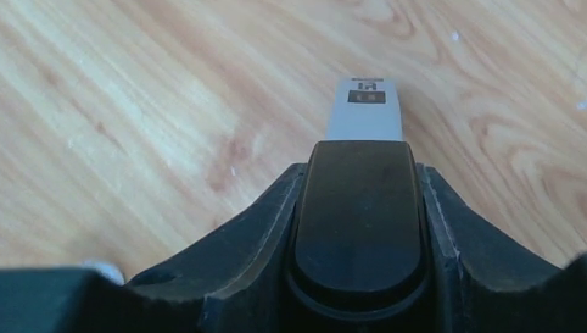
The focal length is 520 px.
Please tell me the depth of the spot at (3, 243) as seen from the camera. Report lengths in cm.

26.9 cm

How far away does the spot at (132, 194) sit from the point where this was shot (cm)?

25.7 cm

Do you think the spot at (336, 279) or the spot at (335, 82) is closer to the camera?

the spot at (336, 279)

Let me know the depth of the spot at (280, 326). Report lengths in cm.

10.8 cm

Give the depth of the spot at (523, 144) relative to the camera. Report lengths in cm.

22.0 cm

